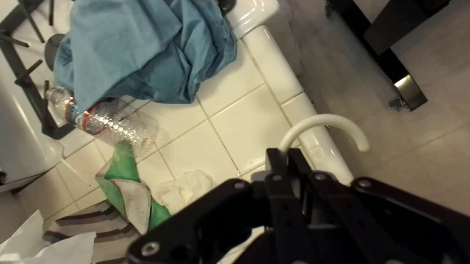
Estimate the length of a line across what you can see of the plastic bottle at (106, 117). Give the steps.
Physical size ≈ 19.5 cm
Endpoints: (51, 88), (154, 142)
Apparent size = √((154 − 51)² + (142 − 88)²) = 116 px
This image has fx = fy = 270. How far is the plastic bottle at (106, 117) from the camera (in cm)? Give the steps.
Distance = focal length × physical size ÷ apparent size = 270 × 19.5 ÷ 116 = 45.4 cm
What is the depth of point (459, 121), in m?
1.151
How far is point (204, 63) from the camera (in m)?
0.411
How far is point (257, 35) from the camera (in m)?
0.420
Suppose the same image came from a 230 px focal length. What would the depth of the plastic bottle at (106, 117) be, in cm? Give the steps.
Distance = focal length × physical size ÷ apparent size = 230 × 19.5 ÷ 116 = 38.7 cm
